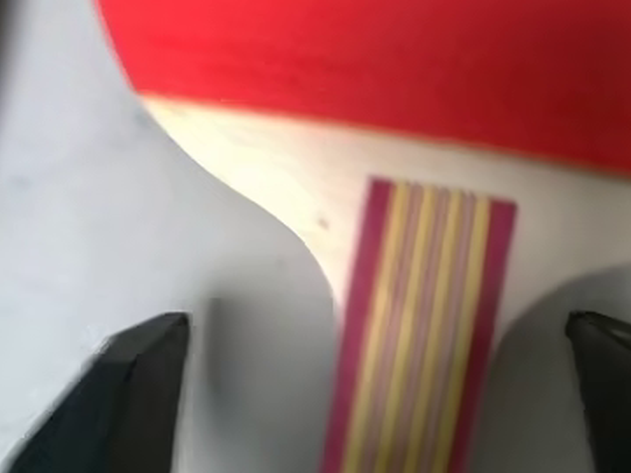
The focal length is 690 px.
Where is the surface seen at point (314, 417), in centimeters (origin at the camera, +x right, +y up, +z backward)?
(0.0, -3.4, -12.8)

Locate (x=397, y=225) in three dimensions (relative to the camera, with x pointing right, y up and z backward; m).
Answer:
(0.014, 0.002, -0.120)

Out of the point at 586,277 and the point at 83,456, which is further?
the point at 586,277

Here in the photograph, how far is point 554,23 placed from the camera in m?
0.119

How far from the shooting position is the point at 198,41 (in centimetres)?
12.2

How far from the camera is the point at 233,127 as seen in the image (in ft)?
0.399

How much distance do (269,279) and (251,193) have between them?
1.9 centimetres

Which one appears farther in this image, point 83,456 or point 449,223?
point 449,223

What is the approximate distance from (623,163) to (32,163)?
4.36 inches

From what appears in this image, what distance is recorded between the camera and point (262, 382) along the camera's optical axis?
0.424 ft

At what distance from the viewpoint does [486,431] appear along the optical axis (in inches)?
5.01

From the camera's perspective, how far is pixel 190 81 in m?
0.122

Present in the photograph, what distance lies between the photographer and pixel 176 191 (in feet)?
0.447

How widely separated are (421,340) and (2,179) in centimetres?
8.8

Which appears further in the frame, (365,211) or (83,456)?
(365,211)

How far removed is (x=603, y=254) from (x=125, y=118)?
0.094 meters

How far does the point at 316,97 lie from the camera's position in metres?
0.121

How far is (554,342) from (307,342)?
46 millimetres

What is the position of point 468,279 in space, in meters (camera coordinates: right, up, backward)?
(0.027, -0.008, -0.120)

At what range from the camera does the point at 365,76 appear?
12.1 centimetres

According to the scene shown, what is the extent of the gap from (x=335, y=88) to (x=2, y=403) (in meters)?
0.088
